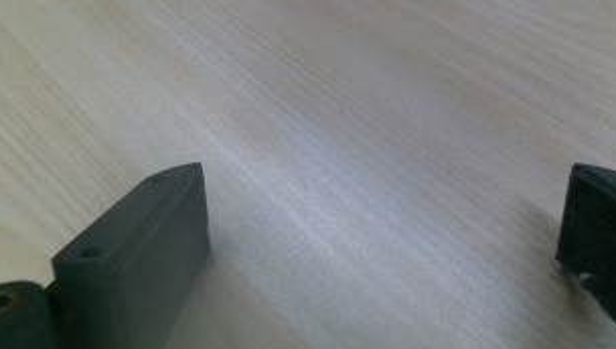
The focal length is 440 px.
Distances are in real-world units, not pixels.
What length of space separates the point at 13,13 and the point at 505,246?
6.53 inches

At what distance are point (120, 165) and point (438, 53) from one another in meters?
0.095

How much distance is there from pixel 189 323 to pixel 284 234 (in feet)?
0.093

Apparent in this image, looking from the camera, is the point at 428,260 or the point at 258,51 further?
the point at 258,51

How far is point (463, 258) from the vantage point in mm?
101

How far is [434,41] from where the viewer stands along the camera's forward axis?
0.431ft

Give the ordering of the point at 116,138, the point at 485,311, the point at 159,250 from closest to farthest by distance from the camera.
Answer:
1. the point at 159,250
2. the point at 485,311
3. the point at 116,138

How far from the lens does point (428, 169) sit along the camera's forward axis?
0.112m

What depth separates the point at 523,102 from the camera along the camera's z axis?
0.119 meters

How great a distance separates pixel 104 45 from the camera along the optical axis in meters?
0.140

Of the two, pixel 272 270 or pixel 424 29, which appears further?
pixel 424 29

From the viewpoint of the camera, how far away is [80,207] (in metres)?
0.115

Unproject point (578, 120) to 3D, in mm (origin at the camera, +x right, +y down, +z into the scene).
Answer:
(75, -15, 115)

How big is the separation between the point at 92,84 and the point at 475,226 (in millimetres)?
114

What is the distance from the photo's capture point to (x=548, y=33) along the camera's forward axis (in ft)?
0.426

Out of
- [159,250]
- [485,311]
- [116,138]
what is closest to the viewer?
[159,250]

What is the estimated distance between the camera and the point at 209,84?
0.130 m

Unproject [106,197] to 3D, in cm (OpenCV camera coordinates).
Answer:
(-5.0, 0.6, 11.6)

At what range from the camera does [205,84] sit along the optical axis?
0.427 ft

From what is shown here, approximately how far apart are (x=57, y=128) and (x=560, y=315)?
0.446ft

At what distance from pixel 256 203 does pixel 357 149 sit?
0.030 meters

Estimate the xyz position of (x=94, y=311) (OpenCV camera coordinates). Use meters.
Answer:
(-0.029, 0.019, 0.064)
